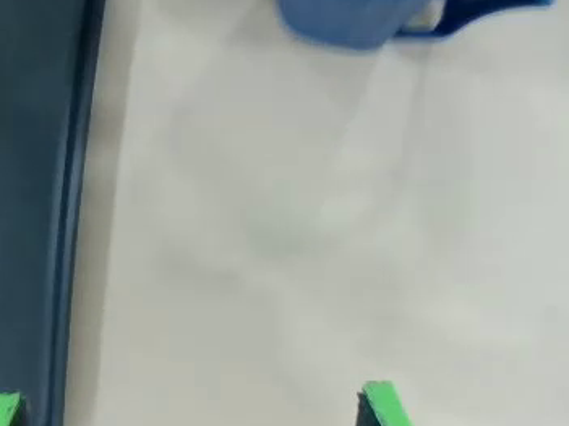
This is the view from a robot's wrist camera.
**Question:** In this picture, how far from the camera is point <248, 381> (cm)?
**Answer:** It's about 26.7 cm away.

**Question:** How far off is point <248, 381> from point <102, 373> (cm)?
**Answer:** I get 7.2 cm.

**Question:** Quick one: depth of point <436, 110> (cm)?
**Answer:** Depth: 26.1 cm.

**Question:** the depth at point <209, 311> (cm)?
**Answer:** 26.7 cm, roughly.

